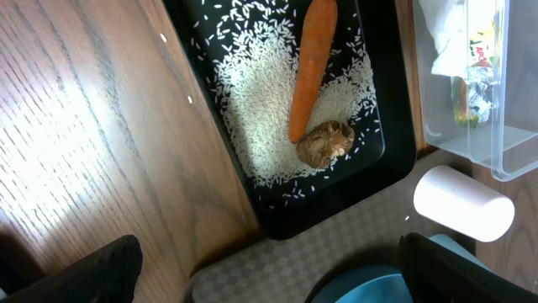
the shallow black tray located at (365, 173) side relative to gripper (left/right) ... right
the carrot located at (322, 13) depth (from camera) ... 9.2 inches
the shallow black tray located at (365, 173) camera distance ... 12.8 inches
the carrot located at (322, 13) L-R distance from jaws ... 1.7 inches to the right
required vertical TCP shift to the carrot located at (322, 13), wrist frame ... 3.0 inches up
